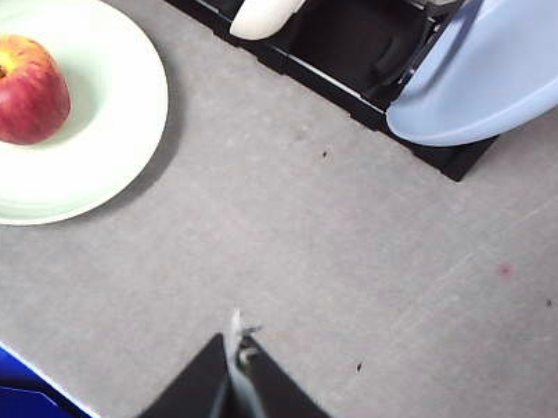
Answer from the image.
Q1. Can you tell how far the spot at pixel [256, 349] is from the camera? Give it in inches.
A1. 4.7 inches.

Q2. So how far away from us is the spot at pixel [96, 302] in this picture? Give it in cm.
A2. 43.6 centimeters.

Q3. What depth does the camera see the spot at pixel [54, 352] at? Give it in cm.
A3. 42.0 centimeters.

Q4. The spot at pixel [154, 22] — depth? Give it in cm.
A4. 52.7 centimeters.

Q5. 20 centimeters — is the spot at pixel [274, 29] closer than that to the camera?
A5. No.

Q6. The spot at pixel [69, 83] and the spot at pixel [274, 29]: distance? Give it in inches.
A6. 6.9 inches.

